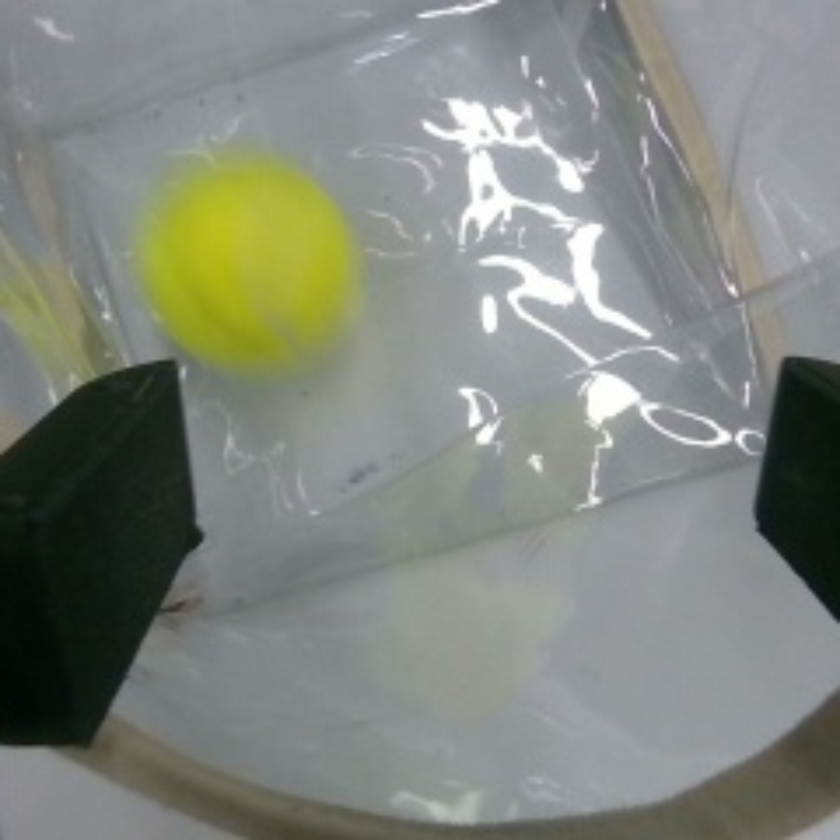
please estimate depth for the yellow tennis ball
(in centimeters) The camera depth at the yellow tennis ball is 27.0 cm.
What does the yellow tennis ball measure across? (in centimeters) The real width of the yellow tennis ball is roughly 8.1 cm.
